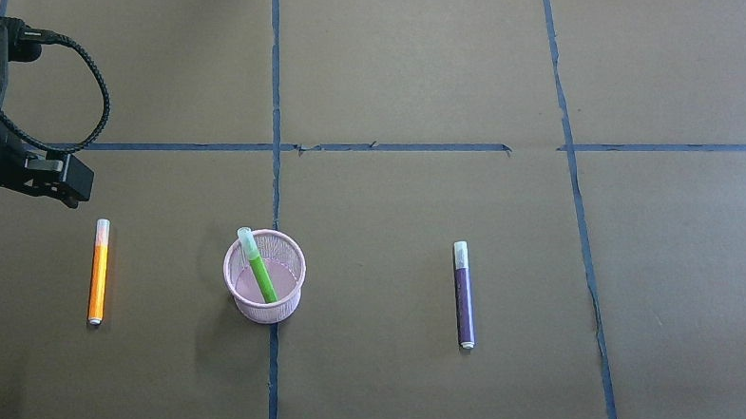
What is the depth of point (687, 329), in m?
0.818
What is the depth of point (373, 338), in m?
0.807
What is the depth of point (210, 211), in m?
0.864
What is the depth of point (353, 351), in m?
0.800
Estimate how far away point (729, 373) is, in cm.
79.5
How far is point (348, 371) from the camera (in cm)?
79.2
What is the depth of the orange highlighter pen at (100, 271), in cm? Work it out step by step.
True span: about 13.7 cm
Endpoints: (94, 324), (105, 218)
Span in pixels = sqrt((105 - 94)^2 + (324 - 218)^2) = 107 px
Focal length: about 660 px
Distance = focal length * true span / span in pixels = 660 * 13.7 / 107 = 84.5 cm
